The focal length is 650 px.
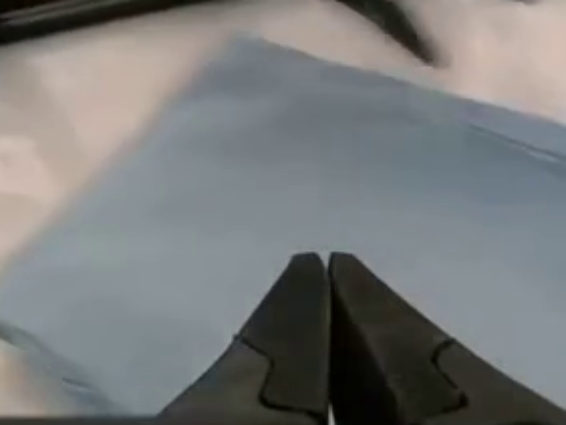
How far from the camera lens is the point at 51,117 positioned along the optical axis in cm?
47.7

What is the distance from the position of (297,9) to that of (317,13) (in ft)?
0.06

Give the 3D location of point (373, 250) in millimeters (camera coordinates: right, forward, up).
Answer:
(47, 340, -19)

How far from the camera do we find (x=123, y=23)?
537mm

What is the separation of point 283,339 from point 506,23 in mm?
413

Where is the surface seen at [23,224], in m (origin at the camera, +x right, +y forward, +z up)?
(-0.168, 0.415, -0.008)

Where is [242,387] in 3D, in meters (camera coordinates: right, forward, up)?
(-0.004, 0.063, -0.017)

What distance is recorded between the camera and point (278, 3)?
504mm

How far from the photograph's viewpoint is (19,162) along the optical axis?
0.45 metres

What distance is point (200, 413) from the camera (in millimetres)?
57

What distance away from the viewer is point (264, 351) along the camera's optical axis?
0.07 m

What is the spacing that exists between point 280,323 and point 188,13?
19.10 inches

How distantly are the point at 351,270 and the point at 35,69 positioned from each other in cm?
49.2

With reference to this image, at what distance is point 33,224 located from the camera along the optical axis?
1.352ft

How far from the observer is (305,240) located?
0.35 metres

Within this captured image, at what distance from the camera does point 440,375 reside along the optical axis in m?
0.07

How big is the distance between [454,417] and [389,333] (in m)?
0.02
